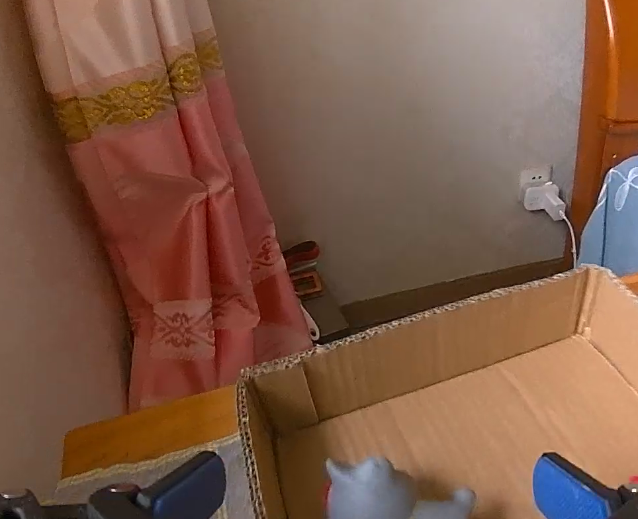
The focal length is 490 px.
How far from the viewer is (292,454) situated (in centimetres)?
28.9

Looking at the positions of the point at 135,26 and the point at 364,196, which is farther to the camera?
the point at 364,196

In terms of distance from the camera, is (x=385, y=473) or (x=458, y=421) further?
(x=458, y=421)

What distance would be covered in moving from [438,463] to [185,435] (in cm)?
17.8

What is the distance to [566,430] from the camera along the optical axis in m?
0.265

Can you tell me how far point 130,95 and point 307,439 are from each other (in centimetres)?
42.5

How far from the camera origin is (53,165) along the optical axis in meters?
0.565

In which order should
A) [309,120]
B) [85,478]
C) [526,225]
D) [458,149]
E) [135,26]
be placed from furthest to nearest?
1. [526,225]
2. [458,149]
3. [309,120]
4. [135,26]
5. [85,478]

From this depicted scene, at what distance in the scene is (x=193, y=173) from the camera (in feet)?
2.030

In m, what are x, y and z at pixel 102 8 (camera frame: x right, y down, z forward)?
(-0.238, -0.279, 0.449)

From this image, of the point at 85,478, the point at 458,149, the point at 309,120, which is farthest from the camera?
the point at 458,149

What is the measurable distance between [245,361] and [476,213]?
26.44 inches

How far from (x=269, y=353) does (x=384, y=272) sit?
0.436 m

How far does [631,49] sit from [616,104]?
119mm

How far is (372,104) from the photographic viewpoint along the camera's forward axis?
3.041 ft

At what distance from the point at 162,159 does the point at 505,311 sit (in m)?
0.445

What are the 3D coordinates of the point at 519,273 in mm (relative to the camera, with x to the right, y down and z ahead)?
(506, 26, 1181)

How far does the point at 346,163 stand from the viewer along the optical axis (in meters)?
0.983

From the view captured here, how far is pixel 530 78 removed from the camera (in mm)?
932

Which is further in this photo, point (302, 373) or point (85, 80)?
point (85, 80)

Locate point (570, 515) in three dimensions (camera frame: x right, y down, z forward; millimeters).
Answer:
(61, 62, 98)

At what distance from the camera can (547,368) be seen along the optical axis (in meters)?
0.311

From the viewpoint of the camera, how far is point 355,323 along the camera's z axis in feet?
3.802
